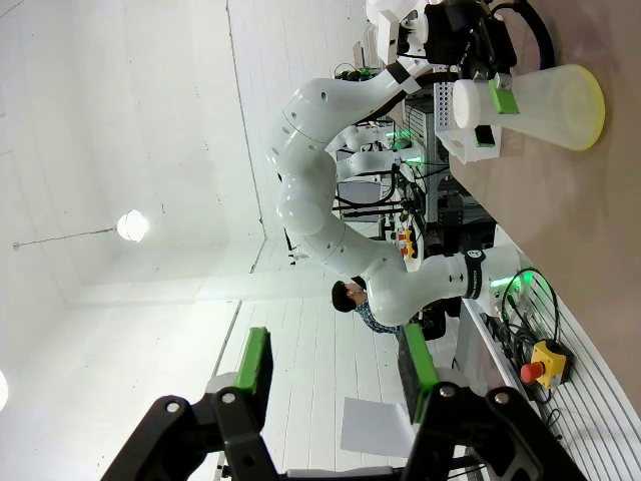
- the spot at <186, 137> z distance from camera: 4.4 m.
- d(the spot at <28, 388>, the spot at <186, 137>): 3.6 m.
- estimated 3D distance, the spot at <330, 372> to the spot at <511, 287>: 2.3 m.
